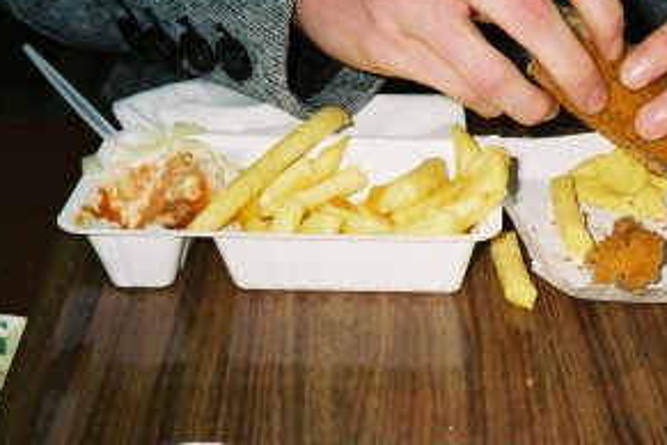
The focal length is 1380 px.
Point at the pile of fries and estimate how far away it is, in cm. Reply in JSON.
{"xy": [349, 193], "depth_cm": 59.7}
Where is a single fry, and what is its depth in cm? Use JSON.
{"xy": [269, 166], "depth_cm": 58.6}
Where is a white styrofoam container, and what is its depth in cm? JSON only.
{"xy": [296, 248], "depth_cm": 57.0}
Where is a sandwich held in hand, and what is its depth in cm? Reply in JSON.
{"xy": [617, 106], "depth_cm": 62.0}
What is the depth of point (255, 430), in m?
0.518
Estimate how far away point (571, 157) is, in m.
0.674
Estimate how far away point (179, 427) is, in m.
0.518
